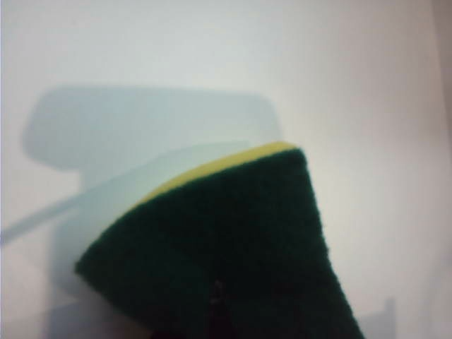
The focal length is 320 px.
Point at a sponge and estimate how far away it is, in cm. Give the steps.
Location: (234, 222)
Edges: (115, 305), (323, 238)
Apparent size = sqrt((323 - 115)^2 + (305 - 238)^2) = 219 px
True size ≈ 6.5 cm
Depth = focal length * true size / apparent size = 320 * 6.5 / 219 = 9.5 cm
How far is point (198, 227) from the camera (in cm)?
8.2
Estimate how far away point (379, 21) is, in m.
0.15
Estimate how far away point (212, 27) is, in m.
0.12
